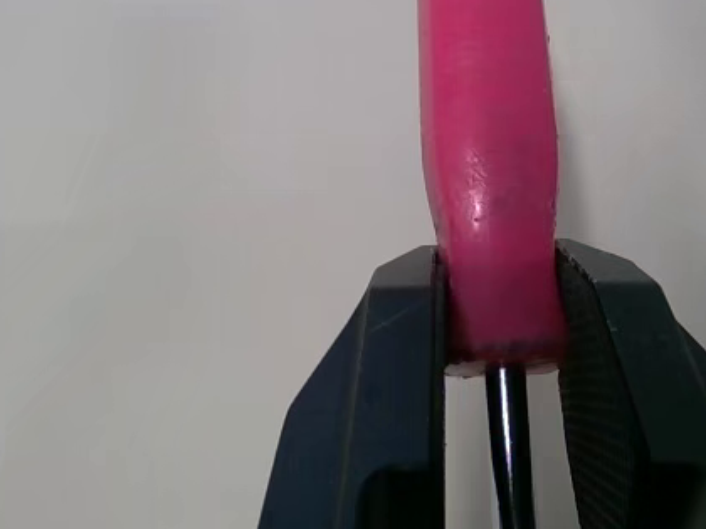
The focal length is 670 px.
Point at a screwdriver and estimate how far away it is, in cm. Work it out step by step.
Pixel: (489, 143)
Endpoints: (437, 239), (553, 234)
Size in the image = sqrt((553 - 437)^2 + (239 - 234)^2) = 116 px
Actual size: about 1.6 cm
Depth = focal length * actual size / size in the image = 670 * 1.6 / 116 = 9.2 cm
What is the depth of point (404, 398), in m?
0.064
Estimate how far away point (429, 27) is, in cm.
10.6
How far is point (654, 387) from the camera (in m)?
0.064
